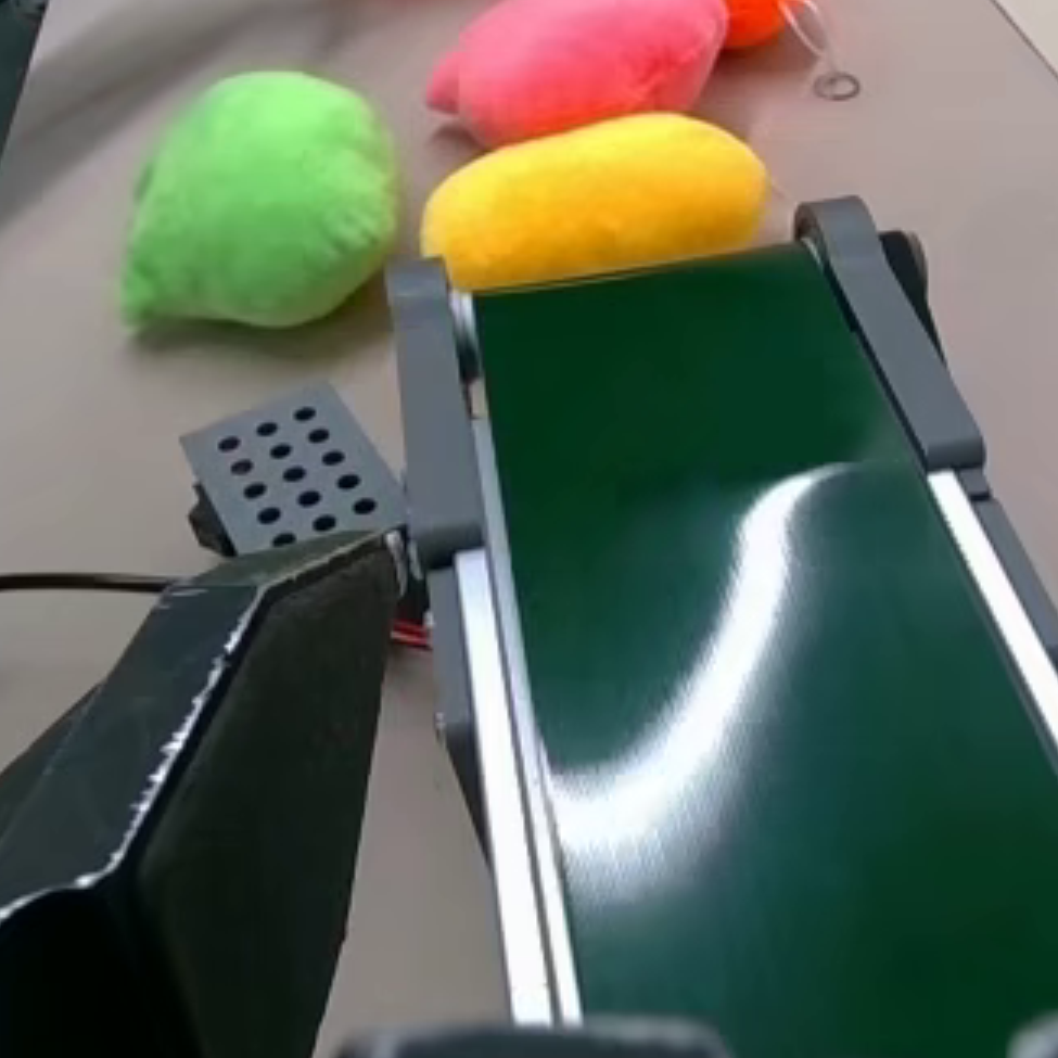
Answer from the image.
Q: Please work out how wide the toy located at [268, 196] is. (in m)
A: 0.075 m.
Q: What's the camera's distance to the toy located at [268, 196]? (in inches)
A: 14.1 in.
